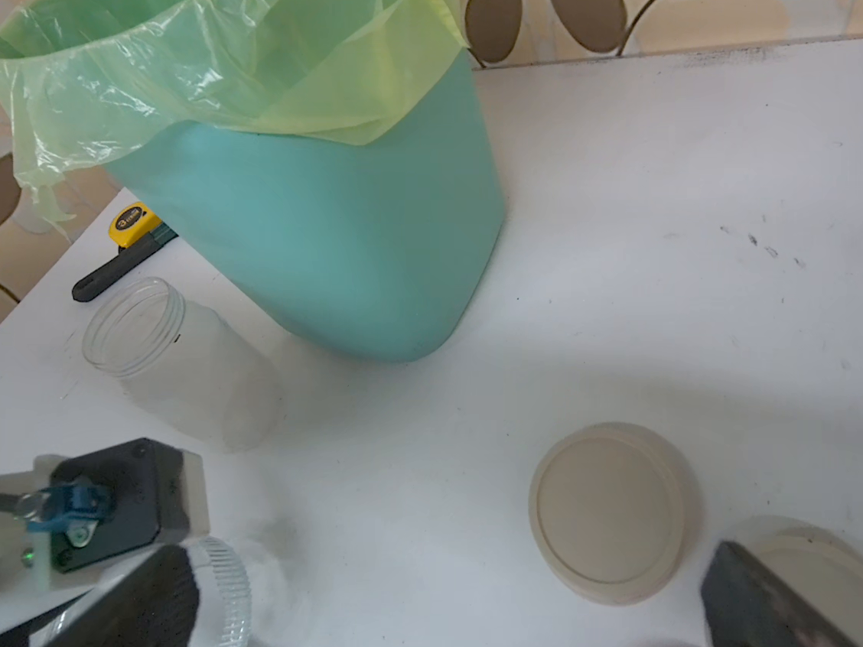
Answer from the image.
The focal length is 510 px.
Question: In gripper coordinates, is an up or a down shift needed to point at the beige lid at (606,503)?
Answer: down

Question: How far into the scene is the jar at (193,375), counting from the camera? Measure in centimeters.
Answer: 33.2

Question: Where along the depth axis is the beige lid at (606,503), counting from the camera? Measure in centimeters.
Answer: 27.8

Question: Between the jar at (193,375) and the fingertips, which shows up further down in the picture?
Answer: the fingertips

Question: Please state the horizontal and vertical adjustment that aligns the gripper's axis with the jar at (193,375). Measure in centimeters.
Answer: left by 16.4; down by 11.1

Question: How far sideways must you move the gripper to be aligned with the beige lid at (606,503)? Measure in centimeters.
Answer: right by 8.7

